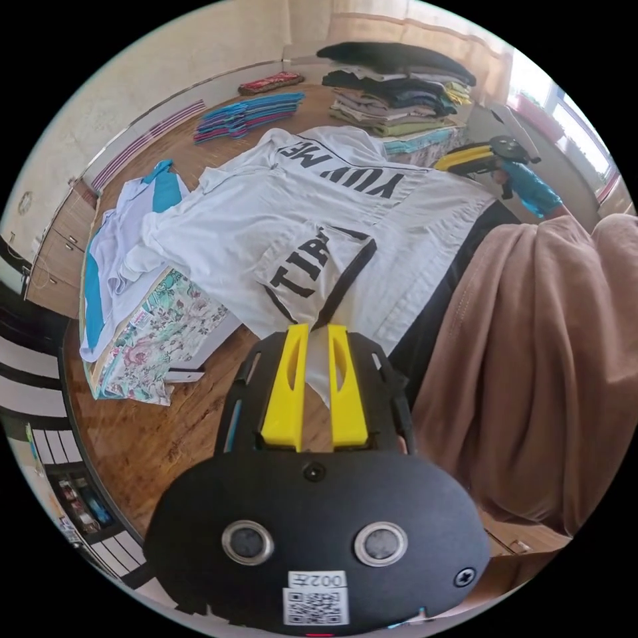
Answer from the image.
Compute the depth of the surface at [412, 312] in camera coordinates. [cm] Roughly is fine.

Roughly 15 cm.

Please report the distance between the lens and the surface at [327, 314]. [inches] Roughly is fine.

Roughly 7 in.

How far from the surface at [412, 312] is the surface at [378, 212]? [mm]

Roughly 171 mm.

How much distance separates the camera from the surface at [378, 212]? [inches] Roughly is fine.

Roughly 9 in.

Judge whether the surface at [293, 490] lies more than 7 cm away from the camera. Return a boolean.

False

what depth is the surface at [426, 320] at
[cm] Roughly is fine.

Roughly 15 cm.

